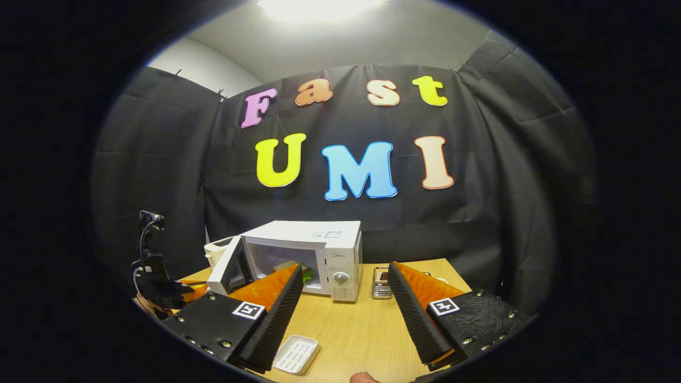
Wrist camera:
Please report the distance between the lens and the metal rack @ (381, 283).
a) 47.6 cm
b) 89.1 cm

a) 47.6 cm

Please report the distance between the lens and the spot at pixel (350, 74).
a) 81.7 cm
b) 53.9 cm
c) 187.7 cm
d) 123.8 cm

a) 81.7 cm

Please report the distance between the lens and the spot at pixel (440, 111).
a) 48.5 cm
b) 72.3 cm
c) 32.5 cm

b) 72.3 cm

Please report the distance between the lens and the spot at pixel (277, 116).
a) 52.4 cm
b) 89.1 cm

b) 89.1 cm

